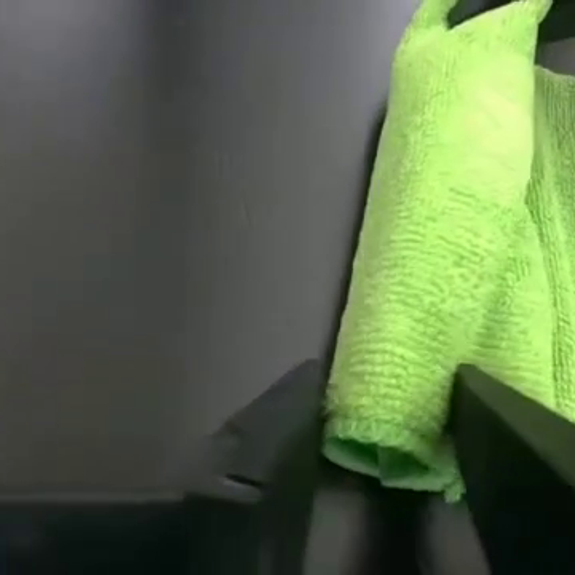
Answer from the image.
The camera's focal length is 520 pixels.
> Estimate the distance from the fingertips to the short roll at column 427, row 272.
About 2.4 cm
